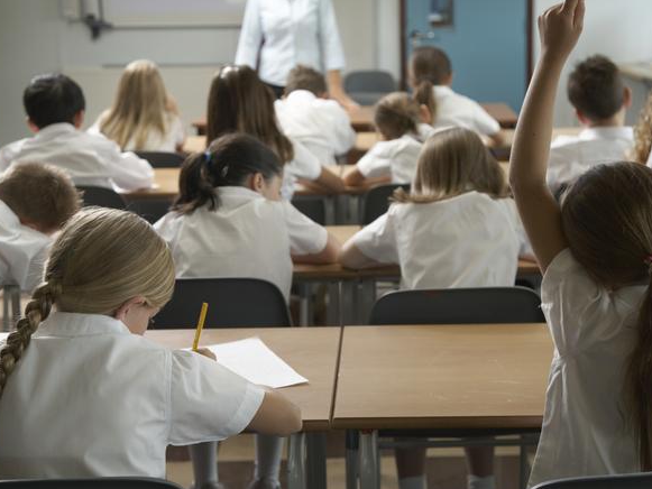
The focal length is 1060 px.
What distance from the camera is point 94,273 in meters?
1.62

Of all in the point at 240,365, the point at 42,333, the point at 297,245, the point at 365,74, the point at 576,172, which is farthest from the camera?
the point at 365,74

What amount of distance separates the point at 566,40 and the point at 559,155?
98.0 inches

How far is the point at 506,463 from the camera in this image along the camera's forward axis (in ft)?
10.7

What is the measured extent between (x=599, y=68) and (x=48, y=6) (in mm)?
5870

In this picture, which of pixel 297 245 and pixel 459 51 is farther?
pixel 459 51

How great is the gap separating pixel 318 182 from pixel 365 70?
14.5 ft

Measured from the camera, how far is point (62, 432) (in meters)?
1.55

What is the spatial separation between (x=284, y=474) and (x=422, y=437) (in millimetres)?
708

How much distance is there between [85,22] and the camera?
8.64 metres

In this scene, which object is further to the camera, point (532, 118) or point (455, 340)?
point (455, 340)

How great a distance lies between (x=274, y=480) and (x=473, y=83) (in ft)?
21.6

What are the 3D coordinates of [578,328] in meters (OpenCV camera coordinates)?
(0.41, 0.14, 1.74)

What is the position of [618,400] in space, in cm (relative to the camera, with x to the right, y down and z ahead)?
(48, 25, 173)

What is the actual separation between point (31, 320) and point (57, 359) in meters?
0.07

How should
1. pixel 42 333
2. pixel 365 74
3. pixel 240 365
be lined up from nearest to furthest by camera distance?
pixel 42 333, pixel 240 365, pixel 365 74

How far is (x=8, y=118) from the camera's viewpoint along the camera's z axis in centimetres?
885

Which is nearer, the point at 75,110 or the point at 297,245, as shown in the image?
the point at 297,245

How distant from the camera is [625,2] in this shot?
8.81 meters

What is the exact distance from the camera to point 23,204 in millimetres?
2835

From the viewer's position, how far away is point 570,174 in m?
4.15

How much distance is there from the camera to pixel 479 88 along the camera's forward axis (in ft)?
29.6

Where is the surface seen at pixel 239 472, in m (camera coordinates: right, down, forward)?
(-0.26, 0.69, 3.21)
